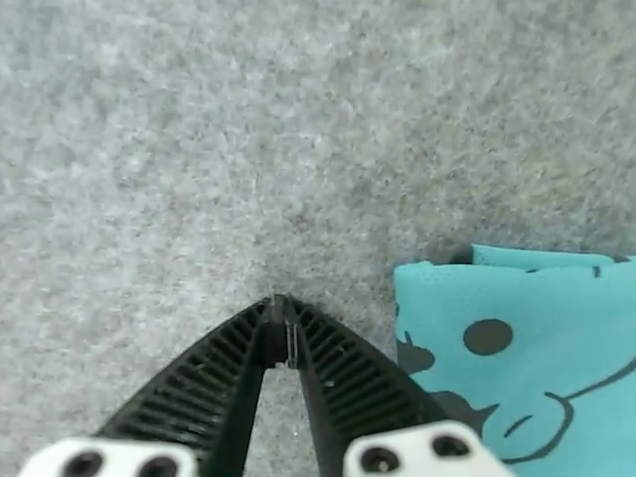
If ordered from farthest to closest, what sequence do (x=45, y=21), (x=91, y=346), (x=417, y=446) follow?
(x=91, y=346) → (x=45, y=21) → (x=417, y=446)

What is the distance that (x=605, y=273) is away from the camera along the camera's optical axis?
112 mm

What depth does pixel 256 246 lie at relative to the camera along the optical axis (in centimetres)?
11.6

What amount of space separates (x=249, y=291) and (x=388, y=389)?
4.6 cm

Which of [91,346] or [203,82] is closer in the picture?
[203,82]

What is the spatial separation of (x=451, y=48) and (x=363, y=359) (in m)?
0.072

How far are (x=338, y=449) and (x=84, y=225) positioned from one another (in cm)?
8.1

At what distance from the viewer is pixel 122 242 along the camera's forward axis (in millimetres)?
115

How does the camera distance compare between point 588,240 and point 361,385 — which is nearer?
point 361,385

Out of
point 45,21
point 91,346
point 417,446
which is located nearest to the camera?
point 417,446

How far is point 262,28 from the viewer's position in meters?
0.101

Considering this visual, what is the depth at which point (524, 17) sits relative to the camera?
0.329ft

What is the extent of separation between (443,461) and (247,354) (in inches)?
1.86

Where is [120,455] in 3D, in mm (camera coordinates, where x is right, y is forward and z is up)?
(-30, 72, -35)

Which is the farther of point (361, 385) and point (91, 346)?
point (91, 346)

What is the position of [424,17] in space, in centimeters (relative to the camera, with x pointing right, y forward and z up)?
(2.6, 10.0, 4.8)

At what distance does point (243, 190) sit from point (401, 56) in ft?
0.158

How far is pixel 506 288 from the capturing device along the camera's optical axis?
11.1cm

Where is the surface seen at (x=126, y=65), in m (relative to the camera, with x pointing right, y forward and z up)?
(-0.041, 0.103, 0.038)

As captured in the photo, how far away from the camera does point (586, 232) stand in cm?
11.6

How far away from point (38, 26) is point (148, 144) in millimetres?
34

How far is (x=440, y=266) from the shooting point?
0.368 ft

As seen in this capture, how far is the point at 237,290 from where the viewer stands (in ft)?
0.393
